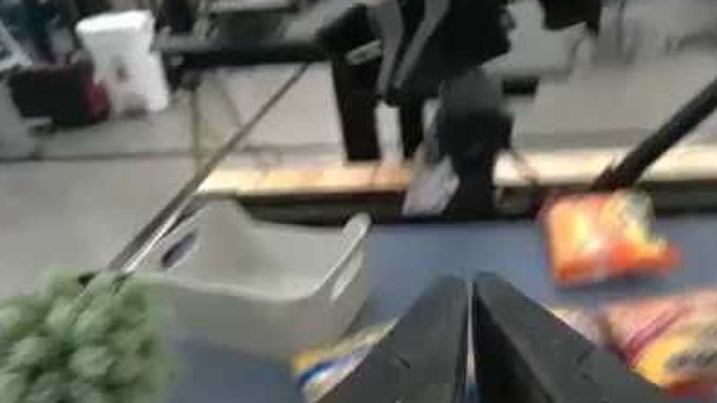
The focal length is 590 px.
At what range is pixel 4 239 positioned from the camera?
8.846ft

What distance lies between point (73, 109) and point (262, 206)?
3455mm

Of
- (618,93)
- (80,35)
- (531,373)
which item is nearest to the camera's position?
(531,373)

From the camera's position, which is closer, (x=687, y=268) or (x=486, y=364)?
(x=486, y=364)

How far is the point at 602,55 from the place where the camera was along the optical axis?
11.940 feet

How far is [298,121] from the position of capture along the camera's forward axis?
11.139 feet

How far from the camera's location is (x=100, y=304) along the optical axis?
0.419 meters

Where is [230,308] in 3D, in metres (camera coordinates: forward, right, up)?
(0.512, -0.108, -0.090)

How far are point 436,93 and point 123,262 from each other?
7.614 ft

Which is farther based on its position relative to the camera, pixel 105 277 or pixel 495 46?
pixel 105 277

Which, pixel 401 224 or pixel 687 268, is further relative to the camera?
pixel 401 224

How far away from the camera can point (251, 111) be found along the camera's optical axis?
368.6 centimetres

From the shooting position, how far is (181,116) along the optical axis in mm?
3855

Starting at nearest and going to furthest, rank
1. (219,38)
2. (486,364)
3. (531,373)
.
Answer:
(531,373)
(486,364)
(219,38)

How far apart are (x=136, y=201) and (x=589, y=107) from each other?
7.565 feet

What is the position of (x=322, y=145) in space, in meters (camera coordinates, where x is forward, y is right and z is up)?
(3.062, -0.179, 0.291)

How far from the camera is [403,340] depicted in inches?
2.99

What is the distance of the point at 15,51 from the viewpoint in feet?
11.613

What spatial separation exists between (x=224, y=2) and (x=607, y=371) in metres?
1.339

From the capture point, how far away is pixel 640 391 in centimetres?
6.1

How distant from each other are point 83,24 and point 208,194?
3446 mm

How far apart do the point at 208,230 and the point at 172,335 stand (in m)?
0.128

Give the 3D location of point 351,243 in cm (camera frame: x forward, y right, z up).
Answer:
(55.8, -0.5, -3.9)
